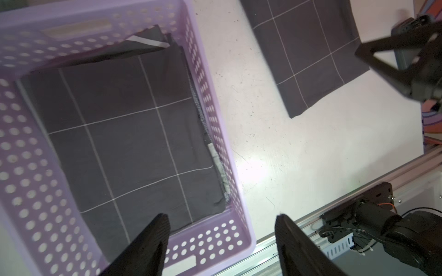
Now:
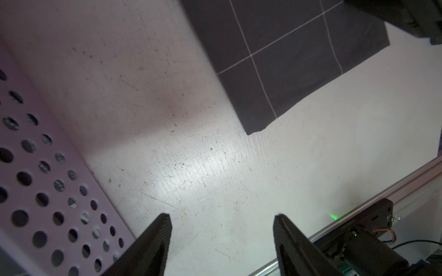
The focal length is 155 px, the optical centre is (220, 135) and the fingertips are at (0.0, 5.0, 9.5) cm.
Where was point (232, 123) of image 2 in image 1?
[281, 113]
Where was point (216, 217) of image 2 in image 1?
[268, 172]
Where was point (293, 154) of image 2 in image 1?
[316, 136]
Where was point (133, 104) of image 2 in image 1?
[235, 99]
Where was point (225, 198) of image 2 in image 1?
[274, 161]
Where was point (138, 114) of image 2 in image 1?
[236, 104]
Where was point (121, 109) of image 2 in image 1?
[229, 101]
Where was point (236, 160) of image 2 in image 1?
[282, 136]
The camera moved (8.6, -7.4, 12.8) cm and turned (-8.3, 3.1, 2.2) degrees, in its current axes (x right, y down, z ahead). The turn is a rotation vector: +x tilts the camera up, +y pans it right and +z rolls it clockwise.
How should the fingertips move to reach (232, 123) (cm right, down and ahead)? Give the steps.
Same point in image 1: (281, 113)
Lens distortion: small
Without the rotation = (281, 113) rotated by (8.3, -3.1, -2.2) degrees = (272, 88)
Shift in x = 272 − 232 = 40 px
Pixels from centre = 272 − 220 = 52 px
Depth = (focal length × move right − pixels from centre × move ahead) / shift = (155 × 8.6 − 52 × 12.8) / 40 = (1333 − 665.6) / 40 = 667.4 / 40 = 16.7 cm
Right of the camera = (x − centre x) × depth / focal length = (232 − 220) × 16.7 / 155 = 1.3 cm
Down from the camera = (y − centre y) × depth / focal length = (123 − 135) × 16.7 / 155 = -1.3 cm
Offset = (right, down, depth) − fingertips = (1.3, -1.3, 16.7) − (0.0, 5.0, 9.5) = (1.3, -6.3, 7.2) cm
Between the fingers? no
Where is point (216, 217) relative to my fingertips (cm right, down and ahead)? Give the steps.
Same point in image 1: (268, 172)
Lens distortion: small
Without the rotation = (268, 172) rotated by (8.3, -3.1, -2.2) degrees = (259, 147)
Shift in y = 147 − 217 = -70 px
Pixels from centre = 147 − 135 = 12 px
Depth = (focal length × move down − pixels from centre × move ahead) / shift = (155 × (-7.4) − 12 × 12.8) / (-70) = (-1147 − 153.6) / (-70) = -1300.6 / (-70) = 18.6 cm
Right of the camera ≈ -0.5 cm
Down from the camera ≈ 9.2 cm
Offset = (right, down, depth) − fingertips = (-0.5, 9.2, 18.6) − (0.0, 5.0, 9.5) = (-0.5, 4.2, 9.1) cm
Between the fingers? no
